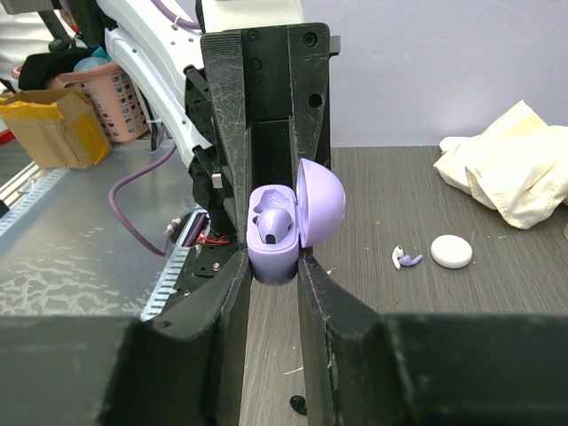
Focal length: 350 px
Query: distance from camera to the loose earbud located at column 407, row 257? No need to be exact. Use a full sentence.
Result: The loose earbud located at column 407, row 257 is at a depth of 46 cm.
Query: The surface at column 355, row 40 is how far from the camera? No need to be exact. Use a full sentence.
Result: The range from the camera to the surface at column 355, row 40 is 62 cm.
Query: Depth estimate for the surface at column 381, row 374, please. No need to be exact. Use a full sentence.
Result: The camera depth at the surface at column 381, row 374 is 4 cm.
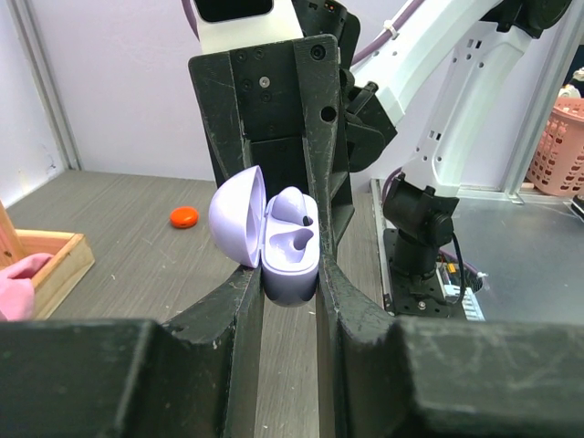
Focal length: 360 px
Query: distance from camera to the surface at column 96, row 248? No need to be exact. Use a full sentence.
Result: The surface at column 96, row 248 is at a depth of 58 cm.
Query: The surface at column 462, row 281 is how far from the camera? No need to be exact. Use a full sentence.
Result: The range from the camera to the surface at column 462, row 281 is 50 cm.
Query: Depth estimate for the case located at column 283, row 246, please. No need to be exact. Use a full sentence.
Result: The camera depth at the case located at column 283, row 246 is 13 cm.
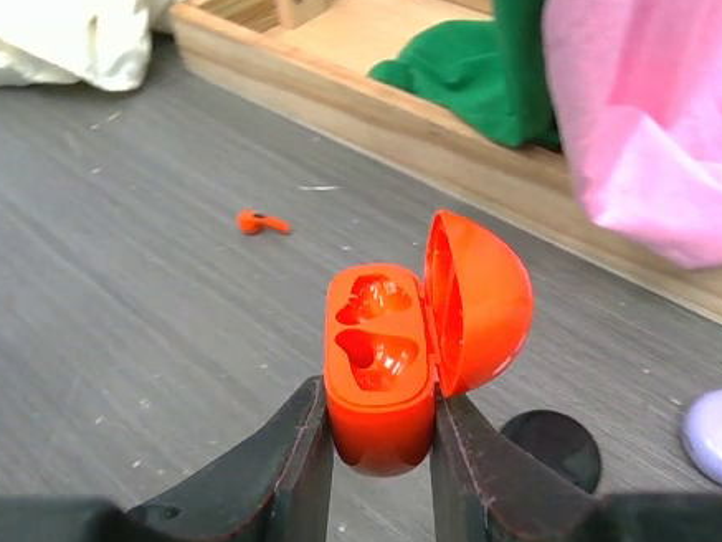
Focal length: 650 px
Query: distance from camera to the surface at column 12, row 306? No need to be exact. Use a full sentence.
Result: The surface at column 12, row 306 is at a depth of 38 cm.
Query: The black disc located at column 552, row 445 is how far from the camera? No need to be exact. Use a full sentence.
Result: The range from the camera to the black disc located at column 552, row 445 is 28 cm.
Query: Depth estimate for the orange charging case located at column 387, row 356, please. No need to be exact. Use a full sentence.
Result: The camera depth at the orange charging case located at column 387, row 356 is 13 cm.
